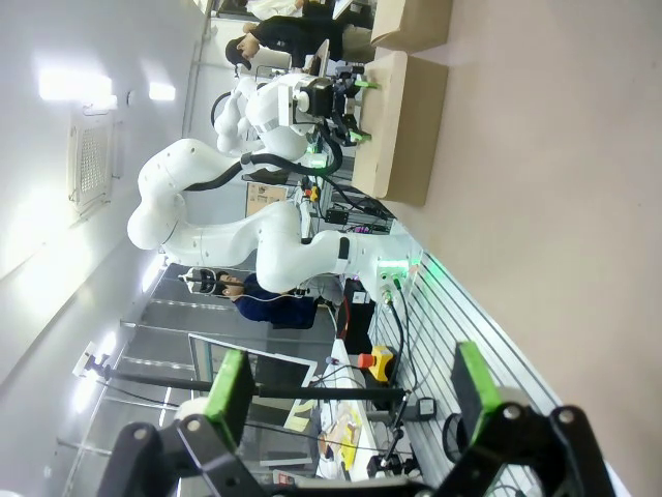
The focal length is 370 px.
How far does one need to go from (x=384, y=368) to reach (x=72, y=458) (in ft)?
9.504

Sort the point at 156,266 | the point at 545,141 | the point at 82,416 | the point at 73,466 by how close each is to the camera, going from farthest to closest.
the point at 156,266 → the point at 82,416 → the point at 73,466 → the point at 545,141

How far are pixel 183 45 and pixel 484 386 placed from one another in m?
4.892

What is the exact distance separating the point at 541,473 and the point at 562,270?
268 mm

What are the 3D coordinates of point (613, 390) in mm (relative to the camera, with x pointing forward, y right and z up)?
(216, 220, -105)

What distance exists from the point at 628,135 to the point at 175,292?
4.523 meters

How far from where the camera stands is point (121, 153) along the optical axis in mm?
2881

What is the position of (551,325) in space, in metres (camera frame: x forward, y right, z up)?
(0.301, 0.206, -0.065)

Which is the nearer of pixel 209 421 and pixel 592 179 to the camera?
pixel 209 421

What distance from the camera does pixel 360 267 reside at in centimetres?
94.2

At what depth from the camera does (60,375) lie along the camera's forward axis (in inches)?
87.66

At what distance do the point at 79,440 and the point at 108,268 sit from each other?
159.1 centimetres

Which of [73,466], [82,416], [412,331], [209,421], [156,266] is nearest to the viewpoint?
[209,421]

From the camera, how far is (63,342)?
230.5 centimetres

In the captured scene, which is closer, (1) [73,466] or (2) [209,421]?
(2) [209,421]

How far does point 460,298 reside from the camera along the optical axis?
0.695 m

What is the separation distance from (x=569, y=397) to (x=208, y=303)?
4.309m

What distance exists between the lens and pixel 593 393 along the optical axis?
0.775ft

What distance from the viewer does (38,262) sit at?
1.863 meters

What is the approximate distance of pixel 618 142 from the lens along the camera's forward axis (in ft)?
0.758

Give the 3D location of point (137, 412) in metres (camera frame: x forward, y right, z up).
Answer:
(2.861, -1.763, -1.426)

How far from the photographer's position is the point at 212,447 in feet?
0.274

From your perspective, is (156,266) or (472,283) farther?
(156,266)
